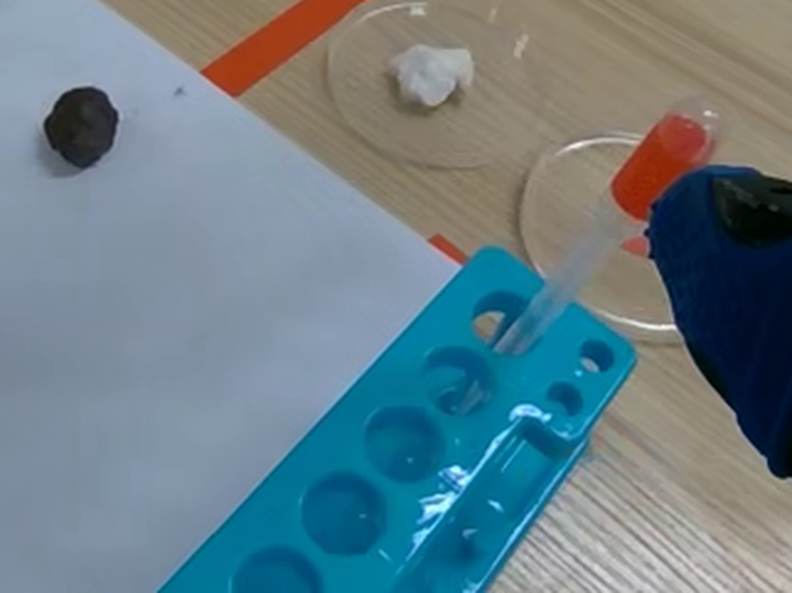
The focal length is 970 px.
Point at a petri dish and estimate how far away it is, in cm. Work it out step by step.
Location: (485, 124)
Endpoints: (328, 86), (542, 86)
Size in pixels = 542 − 328 = 214 px
Actual size ≈ 9.0 cm
Depth = focal length × actual size ÷ size in pixels = 970 × 9.0 ÷ 214 = 40.8 cm
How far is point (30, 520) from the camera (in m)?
0.28
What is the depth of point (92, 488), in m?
0.28
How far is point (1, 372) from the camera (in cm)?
30.1
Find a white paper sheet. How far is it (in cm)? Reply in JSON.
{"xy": [104, 350], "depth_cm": 31.0}
